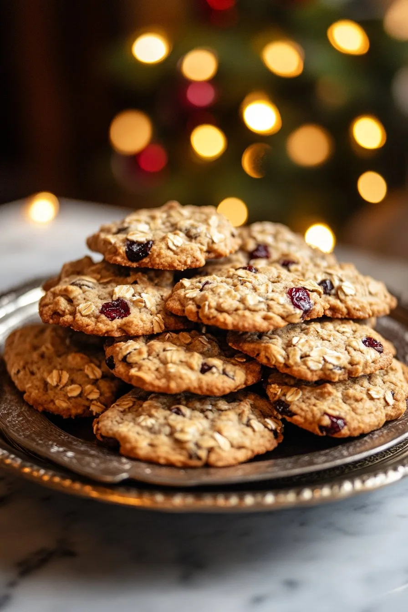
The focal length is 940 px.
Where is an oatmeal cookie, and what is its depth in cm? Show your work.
Pixel: (191, 428)
Opposite edges: (94, 426), (281, 430)
Apparent size = √((281 − 94)² + (430 − 426)²) = 187 px
Real size ≈ 7.3 cm
Distance from the camera = focal length × real size / apparent size = 940 × 7.3 / 187 = 36.7 cm
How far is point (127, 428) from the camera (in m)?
0.36
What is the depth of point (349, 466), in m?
0.36
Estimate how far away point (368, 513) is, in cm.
37.0
